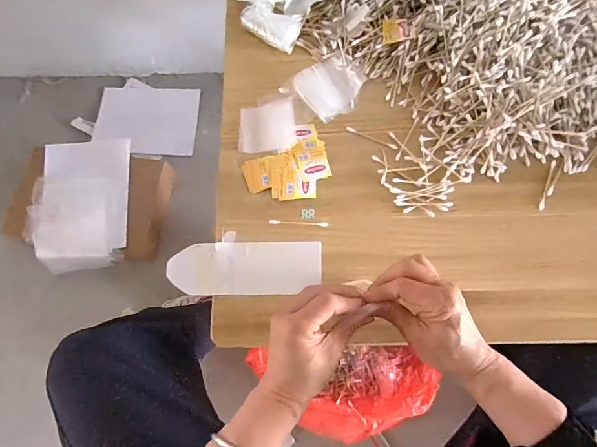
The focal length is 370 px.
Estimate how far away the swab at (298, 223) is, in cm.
48.3
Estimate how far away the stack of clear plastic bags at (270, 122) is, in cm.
51.0
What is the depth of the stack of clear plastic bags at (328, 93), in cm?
52.5
